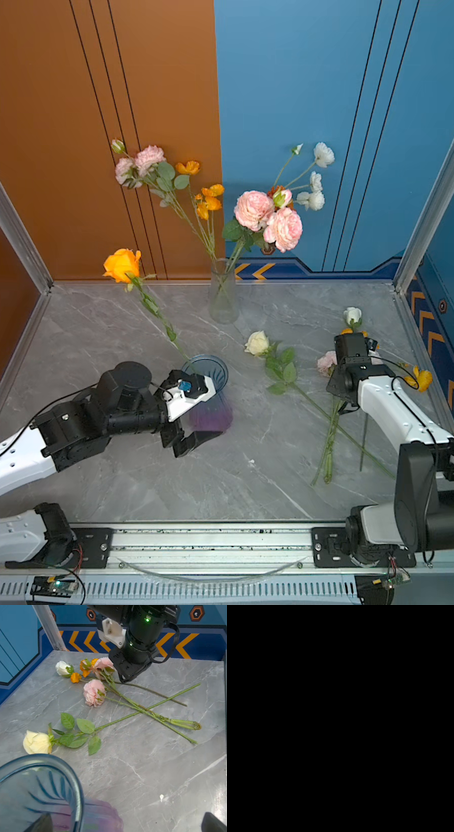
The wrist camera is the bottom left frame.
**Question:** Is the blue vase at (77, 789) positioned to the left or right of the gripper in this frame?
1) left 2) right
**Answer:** 1

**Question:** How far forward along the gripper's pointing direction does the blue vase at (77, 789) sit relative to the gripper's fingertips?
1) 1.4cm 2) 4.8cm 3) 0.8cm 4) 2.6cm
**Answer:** 4

